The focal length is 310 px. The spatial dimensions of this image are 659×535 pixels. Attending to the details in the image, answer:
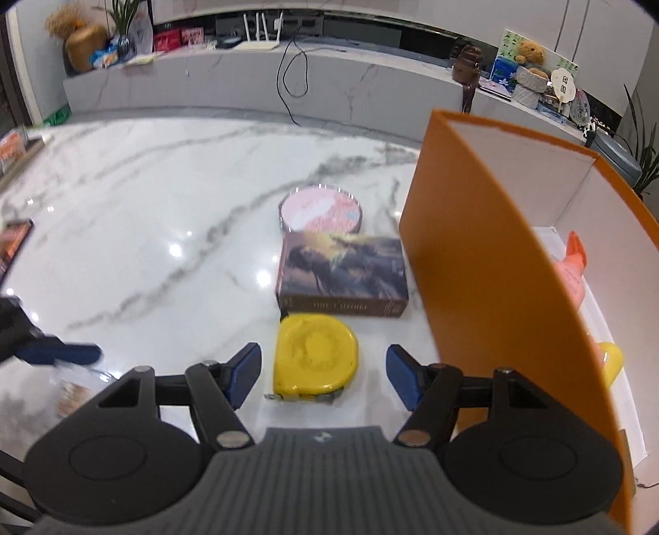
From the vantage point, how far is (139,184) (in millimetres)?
304

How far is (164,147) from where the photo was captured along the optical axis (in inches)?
13.92

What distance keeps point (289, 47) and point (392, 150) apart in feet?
3.574

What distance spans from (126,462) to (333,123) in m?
1.360

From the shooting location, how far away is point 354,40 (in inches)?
44.15

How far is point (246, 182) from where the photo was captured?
0.307 m

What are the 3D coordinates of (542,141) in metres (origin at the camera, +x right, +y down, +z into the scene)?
(0.185, -0.115, 0.194)

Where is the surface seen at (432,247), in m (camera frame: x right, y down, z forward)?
(0.076, -0.021, 0.209)

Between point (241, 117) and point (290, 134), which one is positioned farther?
point (241, 117)

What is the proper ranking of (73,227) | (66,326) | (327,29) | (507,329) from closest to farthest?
(507,329) < (66,326) < (73,227) < (327,29)

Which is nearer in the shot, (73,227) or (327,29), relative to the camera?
(73,227)

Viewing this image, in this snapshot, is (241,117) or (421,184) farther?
(241,117)

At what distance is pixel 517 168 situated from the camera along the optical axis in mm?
216

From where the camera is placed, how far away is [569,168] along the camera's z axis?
21.8cm

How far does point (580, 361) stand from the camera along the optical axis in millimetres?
83

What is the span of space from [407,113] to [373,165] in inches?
37.93

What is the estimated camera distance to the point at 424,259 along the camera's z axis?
0.733ft

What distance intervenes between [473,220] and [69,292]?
1.076 ft

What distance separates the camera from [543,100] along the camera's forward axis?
0.893 meters

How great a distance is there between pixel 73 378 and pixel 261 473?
15.8 cm

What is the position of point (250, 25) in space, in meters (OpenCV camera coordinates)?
(-0.352, -1.195, 1.070)

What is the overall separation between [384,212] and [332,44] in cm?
133.7

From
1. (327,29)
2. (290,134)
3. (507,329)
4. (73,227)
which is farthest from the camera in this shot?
(327,29)
